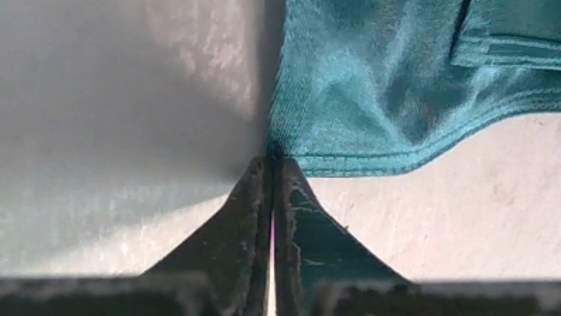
additional distance the surface at 421,206 beyond the surface at 270,95:
63 millimeters
additional distance the surface at 498,250 beyond the surface at 52,265:
125 millimeters
additional distance the surface at 215,114 beyond the surface at 7,82:
30 millimeters
direct distance the surface at 498,250–the surface at 215,114:
169 millimeters
estimated 3D distance, the surface at 7,82 to the surface at 52,265:
46 millimeters
Euclidean distance the surface at 421,206 to the surface at 270,95:
86 millimeters
distance camera to the surface at 363,14:
140 millimeters
